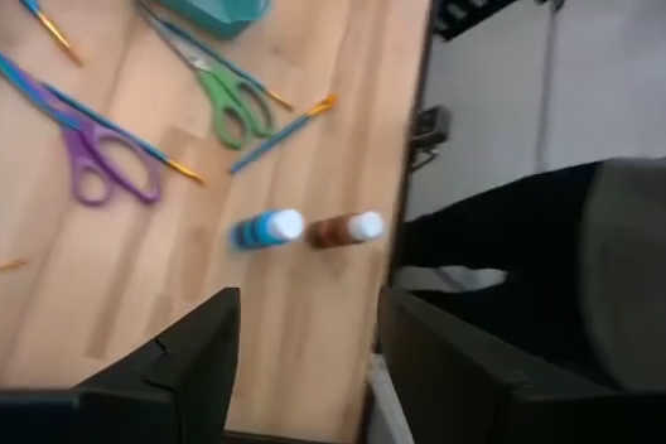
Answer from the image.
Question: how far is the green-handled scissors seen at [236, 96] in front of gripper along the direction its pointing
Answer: ~0.378 metres

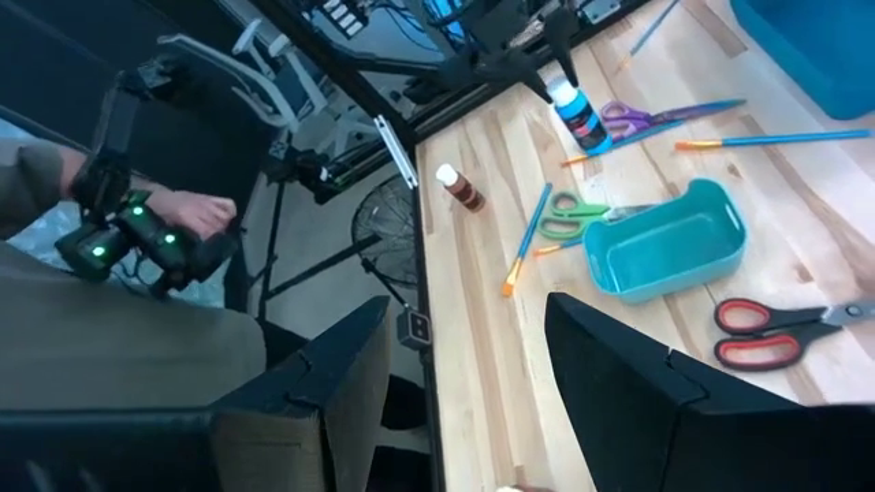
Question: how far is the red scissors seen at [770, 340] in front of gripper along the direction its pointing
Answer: ~0.263 metres

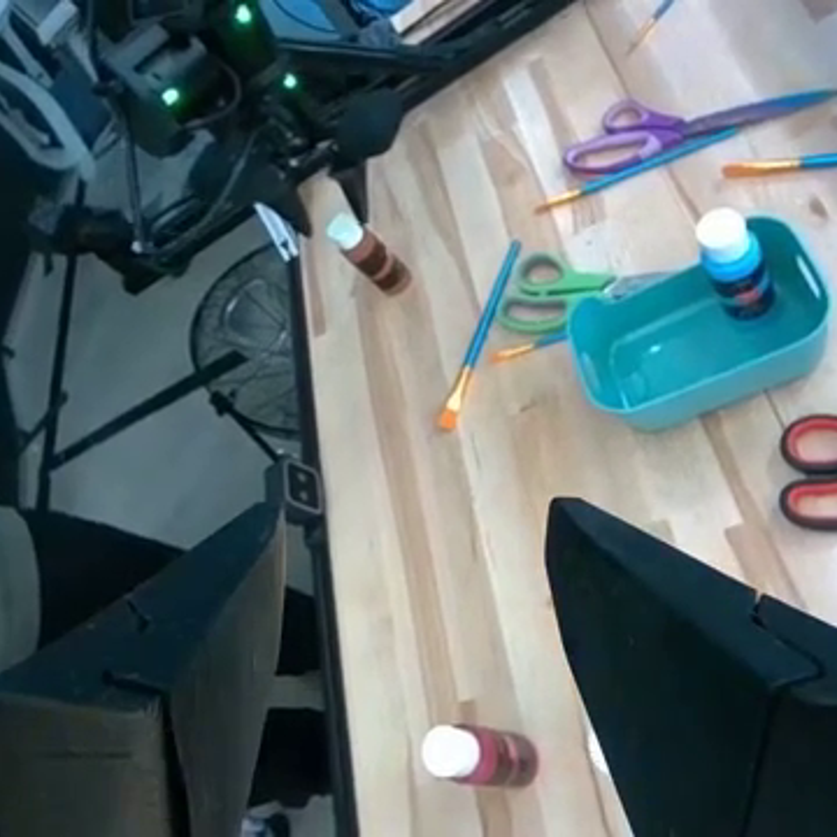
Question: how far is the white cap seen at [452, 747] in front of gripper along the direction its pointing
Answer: ~0.236 metres

